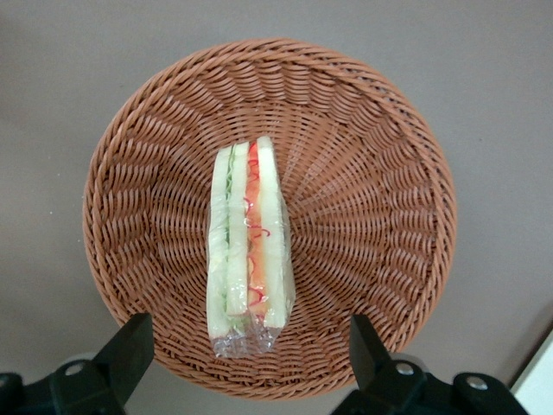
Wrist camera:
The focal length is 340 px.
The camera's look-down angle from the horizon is 79 deg.
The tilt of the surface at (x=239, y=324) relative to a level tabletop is 15 deg.
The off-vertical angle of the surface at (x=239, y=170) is 45 deg.
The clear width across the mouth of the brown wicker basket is 271 millimetres.
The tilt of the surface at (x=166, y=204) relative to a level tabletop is 1 deg.
